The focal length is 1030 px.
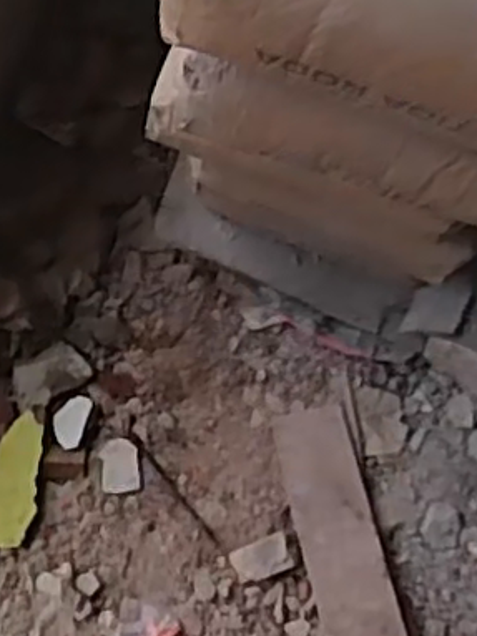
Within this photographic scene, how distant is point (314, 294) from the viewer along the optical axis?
1422 millimetres

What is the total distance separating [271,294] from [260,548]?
1.126 feet

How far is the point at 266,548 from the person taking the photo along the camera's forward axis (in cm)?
134.6

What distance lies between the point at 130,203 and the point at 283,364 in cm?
32.8

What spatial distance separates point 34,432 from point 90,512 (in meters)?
0.130

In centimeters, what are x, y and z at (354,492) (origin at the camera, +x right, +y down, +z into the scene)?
(15.1, 22.8, 136.1)

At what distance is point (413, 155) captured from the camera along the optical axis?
98.5cm

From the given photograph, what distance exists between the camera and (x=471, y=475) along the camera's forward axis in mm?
1391

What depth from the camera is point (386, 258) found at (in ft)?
4.282

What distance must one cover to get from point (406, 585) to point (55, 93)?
871 mm

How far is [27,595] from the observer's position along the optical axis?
1309 millimetres

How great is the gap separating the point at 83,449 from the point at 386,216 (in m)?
0.501

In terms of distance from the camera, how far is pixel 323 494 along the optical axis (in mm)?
1364

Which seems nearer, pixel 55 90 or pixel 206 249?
pixel 206 249

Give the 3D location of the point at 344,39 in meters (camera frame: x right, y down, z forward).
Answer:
(0.084, -0.224, 0.833)

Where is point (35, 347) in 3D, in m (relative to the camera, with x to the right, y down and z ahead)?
(-0.284, 0.042, 1.415)

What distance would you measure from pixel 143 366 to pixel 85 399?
3.82 inches

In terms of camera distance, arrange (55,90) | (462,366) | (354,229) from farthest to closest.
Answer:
(55,90) → (462,366) → (354,229)

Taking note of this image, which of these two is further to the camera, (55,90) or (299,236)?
(55,90)

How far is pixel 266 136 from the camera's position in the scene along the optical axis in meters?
0.996

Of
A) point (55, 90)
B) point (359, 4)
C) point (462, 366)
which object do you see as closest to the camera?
point (359, 4)

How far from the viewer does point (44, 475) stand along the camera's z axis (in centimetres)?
134.8

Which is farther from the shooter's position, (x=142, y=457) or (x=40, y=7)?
(x=40, y=7)
